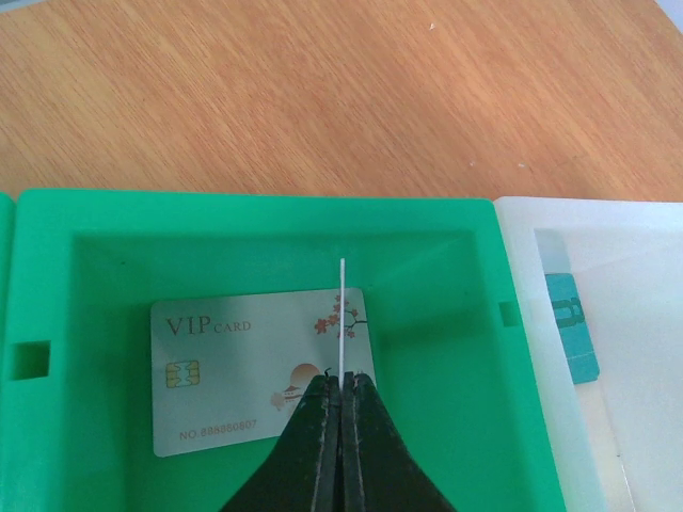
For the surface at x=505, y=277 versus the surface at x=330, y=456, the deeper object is the surface at x=505, y=277.
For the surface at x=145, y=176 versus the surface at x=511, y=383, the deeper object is the surface at x=145, y=176.
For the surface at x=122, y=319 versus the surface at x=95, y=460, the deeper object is the surface at x=122, y=319.
